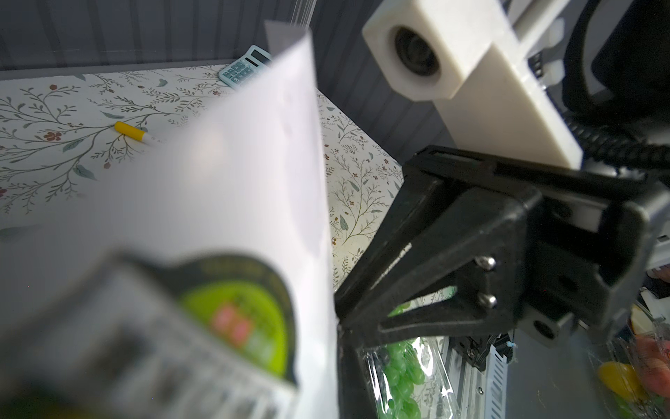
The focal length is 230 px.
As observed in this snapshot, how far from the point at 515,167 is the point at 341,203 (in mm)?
387

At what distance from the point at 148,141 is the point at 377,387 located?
0.440 metres

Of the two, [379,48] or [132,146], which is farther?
[132,146]

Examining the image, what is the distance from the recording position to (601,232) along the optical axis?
0.075m

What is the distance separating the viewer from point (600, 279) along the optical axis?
75 millimetres

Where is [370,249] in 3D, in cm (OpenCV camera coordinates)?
(1.7, 1.9, 11.4)

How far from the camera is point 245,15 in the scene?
0.571 m

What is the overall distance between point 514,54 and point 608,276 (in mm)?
72

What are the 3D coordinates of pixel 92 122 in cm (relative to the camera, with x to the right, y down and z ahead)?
(-34.4, -11.4, 33.2)

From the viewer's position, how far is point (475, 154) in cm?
11.2

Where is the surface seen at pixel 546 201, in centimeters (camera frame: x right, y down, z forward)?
(7.7, -0.3, 8.5)

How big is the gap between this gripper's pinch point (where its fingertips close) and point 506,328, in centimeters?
7.8

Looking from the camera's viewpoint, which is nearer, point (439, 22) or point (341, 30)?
point (439, 22)

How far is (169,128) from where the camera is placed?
38.8 centimetres

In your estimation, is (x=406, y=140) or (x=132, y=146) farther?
(x=406, y=140)

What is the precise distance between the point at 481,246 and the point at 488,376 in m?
0.458

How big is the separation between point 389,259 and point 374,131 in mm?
681

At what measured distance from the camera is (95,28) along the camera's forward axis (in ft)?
1.263

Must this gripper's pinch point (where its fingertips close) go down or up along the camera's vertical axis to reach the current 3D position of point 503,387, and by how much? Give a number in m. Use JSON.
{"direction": "down", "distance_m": 0.238}

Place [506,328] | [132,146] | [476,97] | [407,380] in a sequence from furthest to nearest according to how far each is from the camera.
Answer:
[132,146], [407,380], [506,328], [476,97]

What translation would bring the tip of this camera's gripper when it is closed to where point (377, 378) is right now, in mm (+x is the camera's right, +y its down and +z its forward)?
(49, 132, 175)

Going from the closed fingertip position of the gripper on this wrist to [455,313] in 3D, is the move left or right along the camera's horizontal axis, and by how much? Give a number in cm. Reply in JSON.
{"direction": "right", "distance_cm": 5.5}

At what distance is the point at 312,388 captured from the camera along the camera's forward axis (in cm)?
6.7

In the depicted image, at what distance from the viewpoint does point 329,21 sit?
673 mm

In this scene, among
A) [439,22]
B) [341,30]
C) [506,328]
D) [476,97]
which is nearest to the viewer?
[439,22]

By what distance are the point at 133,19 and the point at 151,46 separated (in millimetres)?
49

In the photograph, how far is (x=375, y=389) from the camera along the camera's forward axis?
25.9 cm
